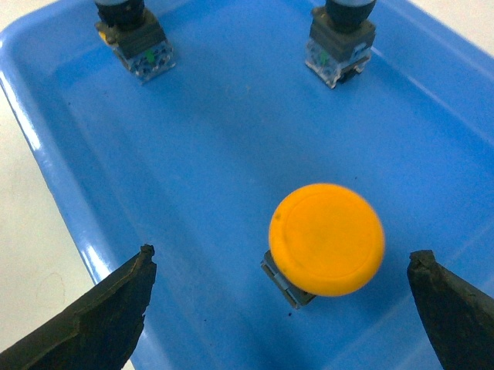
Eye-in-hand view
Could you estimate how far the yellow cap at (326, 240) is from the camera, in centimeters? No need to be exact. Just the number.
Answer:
10
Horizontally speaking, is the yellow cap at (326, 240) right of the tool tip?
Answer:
yes
